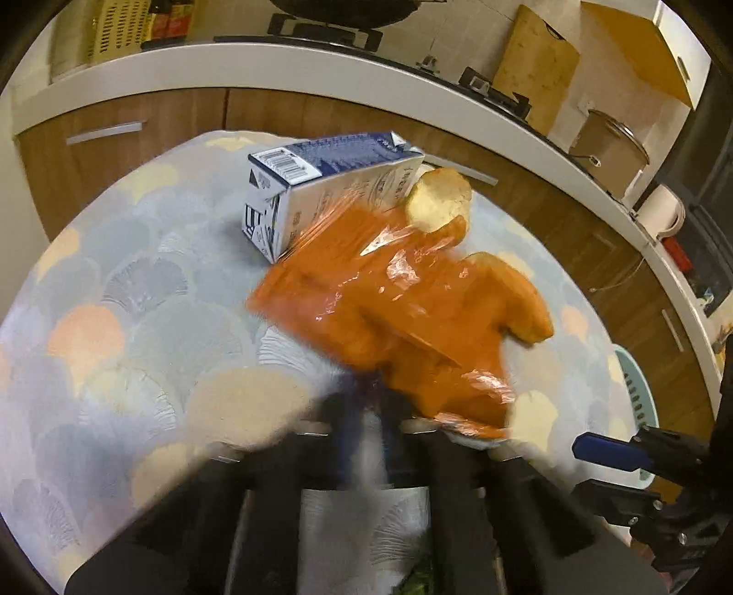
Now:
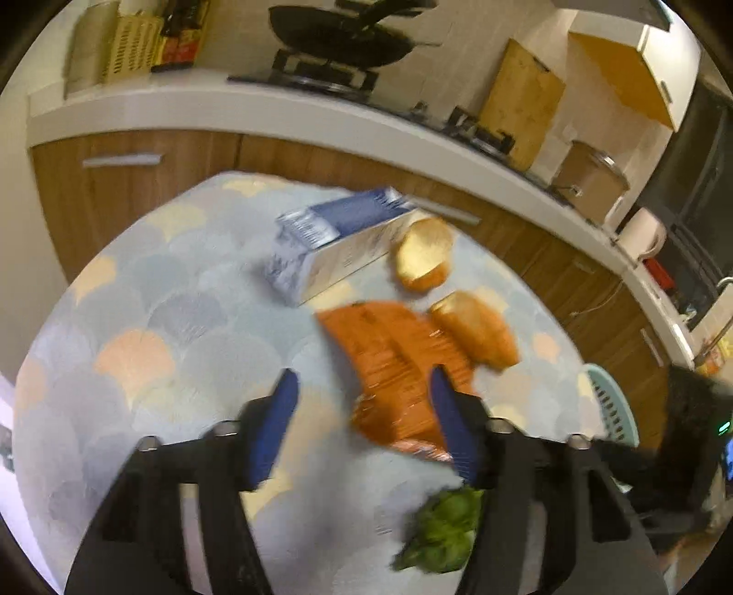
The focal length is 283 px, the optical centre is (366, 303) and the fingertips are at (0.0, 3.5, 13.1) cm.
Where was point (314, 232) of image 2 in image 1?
[292, 168]
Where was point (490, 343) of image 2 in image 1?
[518, 312]
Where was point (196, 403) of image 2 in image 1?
[145, 389]
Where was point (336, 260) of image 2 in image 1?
[323, 205]
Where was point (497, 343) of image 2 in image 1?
[525, 313]
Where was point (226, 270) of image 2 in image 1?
[195, 230]
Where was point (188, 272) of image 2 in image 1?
[150, 235]
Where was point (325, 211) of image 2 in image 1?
[309, 149]
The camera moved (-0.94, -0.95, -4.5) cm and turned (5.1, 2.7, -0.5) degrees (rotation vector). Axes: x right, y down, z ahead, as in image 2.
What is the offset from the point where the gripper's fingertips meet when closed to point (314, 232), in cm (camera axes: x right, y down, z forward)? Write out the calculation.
Same point in image 1: (292, 168)
Lens distortion: too large to triangulate
Depth: about 16.7 cm
Right of the camera: about -3.2 cm
Down from the camera: about -4.3 cm
Offset = (right, down, depth) - fingertips = (-3.2, -4.3, 16.7) - (0.0, 3.5, 13.1) = (-3.2, -7.8, 3.6) cm
Between the fingers? no
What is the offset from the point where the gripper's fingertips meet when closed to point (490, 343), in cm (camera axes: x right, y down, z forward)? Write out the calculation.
Same point in image 1: (518, 312)
Lens distortion: too large to triangulate
Depth: about 22.1 cm
Right of the camera: about 10.5 cm
Down from the camera: about 3.4 cm
Offset = (right, down, depth) - fingertips = (10.5, 3.4, 22.1) - (0.0, 3.5, 13.1) = (10.5, -0.1, 9.0) cm
Between the fingers? no
